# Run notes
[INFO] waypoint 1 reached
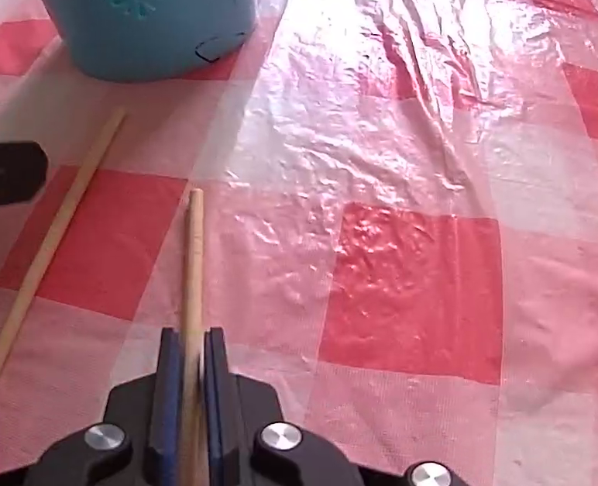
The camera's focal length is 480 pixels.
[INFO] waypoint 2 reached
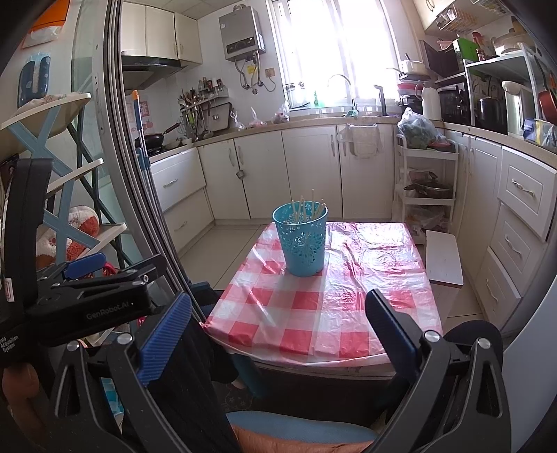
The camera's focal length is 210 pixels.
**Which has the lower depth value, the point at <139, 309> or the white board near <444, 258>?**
the point at <139, 309>

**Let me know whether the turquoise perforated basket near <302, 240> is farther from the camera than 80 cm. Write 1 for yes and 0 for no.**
0

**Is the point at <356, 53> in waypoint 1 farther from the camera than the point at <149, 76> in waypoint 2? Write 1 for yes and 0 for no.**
0

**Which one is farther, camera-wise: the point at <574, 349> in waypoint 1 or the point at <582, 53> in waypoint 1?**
the point at <582, 53> in waypoint 1

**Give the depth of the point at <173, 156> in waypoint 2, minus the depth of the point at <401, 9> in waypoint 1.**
106.5 cm

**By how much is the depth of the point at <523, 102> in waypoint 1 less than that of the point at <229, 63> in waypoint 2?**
135.0 cm

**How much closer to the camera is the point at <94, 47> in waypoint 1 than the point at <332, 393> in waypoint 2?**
39.3 cm

